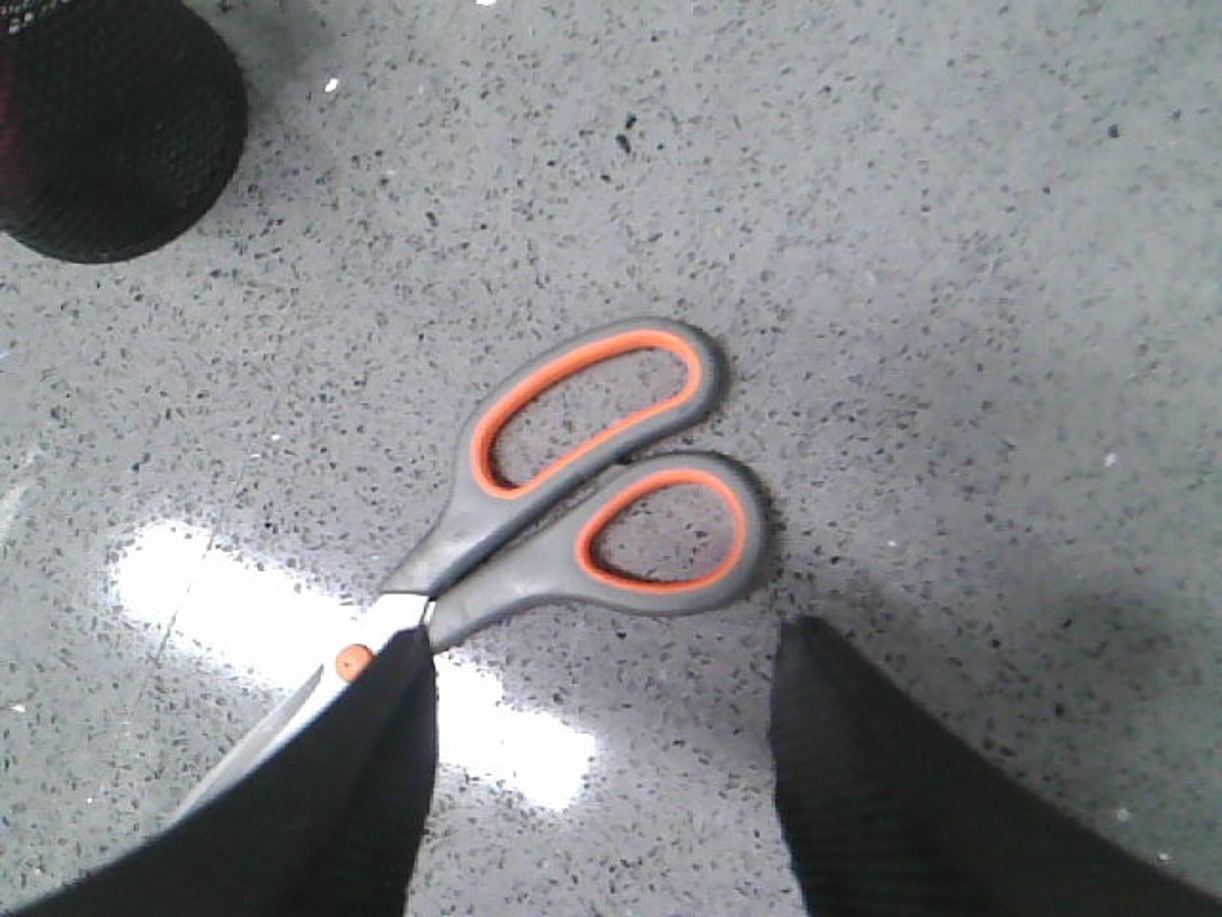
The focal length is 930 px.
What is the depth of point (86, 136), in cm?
22.4
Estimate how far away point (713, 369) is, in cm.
23.5
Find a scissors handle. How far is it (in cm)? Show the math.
Location: (489, 511)
Endpoints: (496, 391), (565, 494)
Size in pixels = √((565 − 496)² + (494 − 391)²) = 124 px
Actual size ≈ 3.2 cm
Distance = focal length × actual size / size in pixels = 930 × 3.2 / 124 = 24.0 cm
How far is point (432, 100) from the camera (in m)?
0.266
